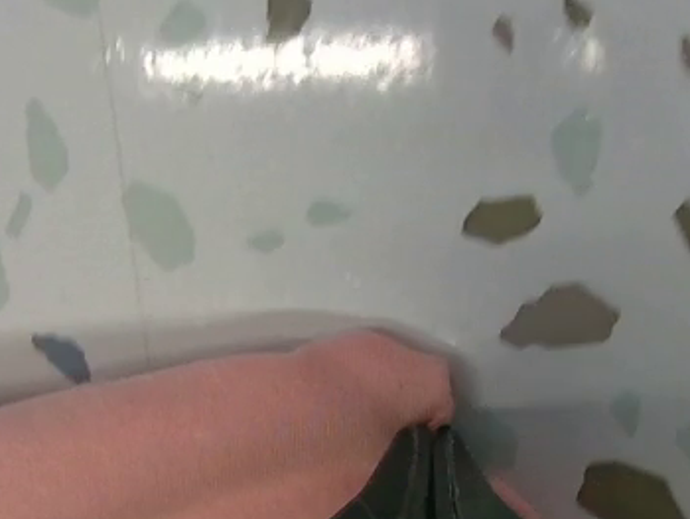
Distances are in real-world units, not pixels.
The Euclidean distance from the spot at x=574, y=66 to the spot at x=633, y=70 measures 9 millimeters.
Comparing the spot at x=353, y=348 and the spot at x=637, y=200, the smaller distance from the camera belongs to the spot at x=637, y=200.
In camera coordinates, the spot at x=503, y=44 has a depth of 129 millimeters.
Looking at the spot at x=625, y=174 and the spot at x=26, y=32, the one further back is the spot at x=26, y=32.
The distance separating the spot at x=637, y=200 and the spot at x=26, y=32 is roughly 121 millimeters.
